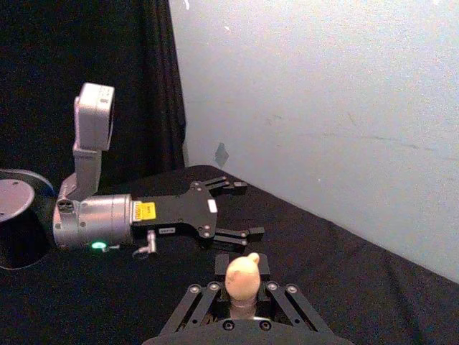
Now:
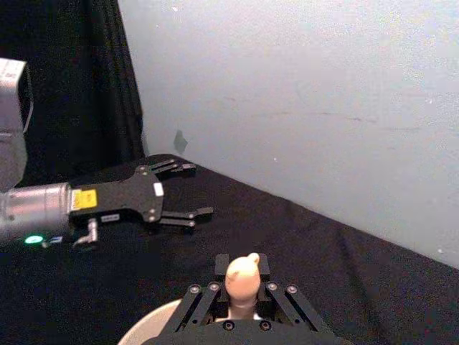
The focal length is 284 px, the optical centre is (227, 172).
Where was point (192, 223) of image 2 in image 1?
[244, 241]
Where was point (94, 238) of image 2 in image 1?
[153, 249]
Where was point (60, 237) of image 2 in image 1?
[118, 244]
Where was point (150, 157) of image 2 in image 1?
[193, 168]
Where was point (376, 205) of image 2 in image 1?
[428, 236]
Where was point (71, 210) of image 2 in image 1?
[133, 221]
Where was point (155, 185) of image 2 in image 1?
[209, 201]
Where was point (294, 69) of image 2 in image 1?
[347, 92]
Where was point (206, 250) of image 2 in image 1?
hidden
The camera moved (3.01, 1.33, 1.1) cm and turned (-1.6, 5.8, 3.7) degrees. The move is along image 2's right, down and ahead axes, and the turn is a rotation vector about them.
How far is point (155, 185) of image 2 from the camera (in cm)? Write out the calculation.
Match in image 1: (209, 201)
Lens distortion: small
With the camera's turn undone = (209, 201) rotated by (1.6, -5.8, -3.7) degrees = (182, 195)
Shift in x = 182 - 155 = 27 px
Pixels from centre = 182 - 227 = -45 px
Depth = (focal length * move right - pixels from centre * move ahead) / shift = (284 * 3.01 - (-45) * 1.1) / 27 = (854.84 - (-49.5)) / 27 = 904.34 / 27 = 33.5 cm
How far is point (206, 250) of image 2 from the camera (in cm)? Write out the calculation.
Match in image 1: hidden, so can't triangulate
Depth by eye ≈ 43.2 cm
